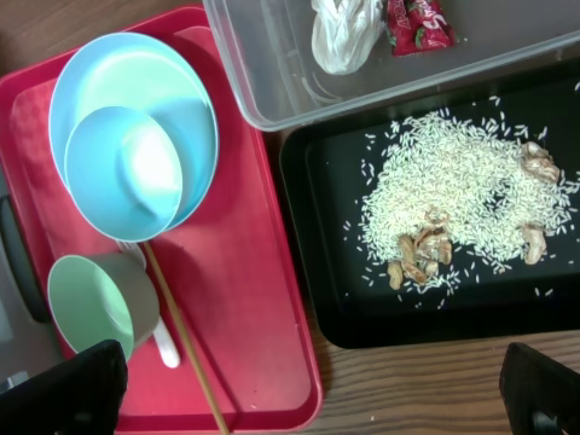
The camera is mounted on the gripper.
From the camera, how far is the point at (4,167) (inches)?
Roughly 17 inches.
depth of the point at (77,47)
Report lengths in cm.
39 centimetres from the camera.
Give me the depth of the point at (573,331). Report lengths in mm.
Approximately 301 millimetres.
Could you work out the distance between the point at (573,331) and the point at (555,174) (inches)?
Around 5 inches.
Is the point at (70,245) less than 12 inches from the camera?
no
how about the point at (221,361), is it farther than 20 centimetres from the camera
yes
